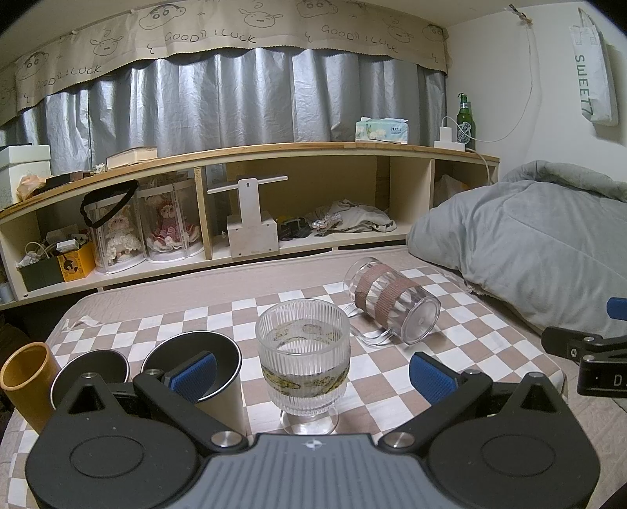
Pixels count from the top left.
depth of point (115, 259)	28 inches
camera proximity point (544, 403) vs point (484, 136)	Point (544, 403)
depth order point (375, 108) vs point (478, 256) - farther	Point (375, 108)
point (402, 157) or point (493, 217) farther away	Point (402, 157)
